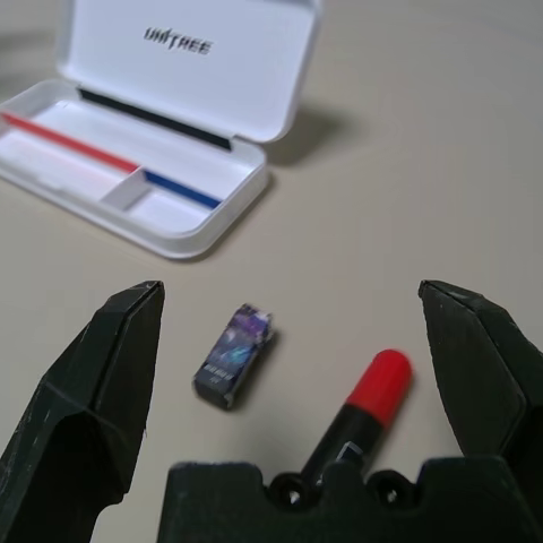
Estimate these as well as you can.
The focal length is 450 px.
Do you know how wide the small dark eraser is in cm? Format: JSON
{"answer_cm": 1.6}
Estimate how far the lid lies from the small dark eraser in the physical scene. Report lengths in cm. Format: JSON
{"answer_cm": 19.7}
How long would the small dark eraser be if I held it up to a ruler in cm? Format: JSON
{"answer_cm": 4.1}
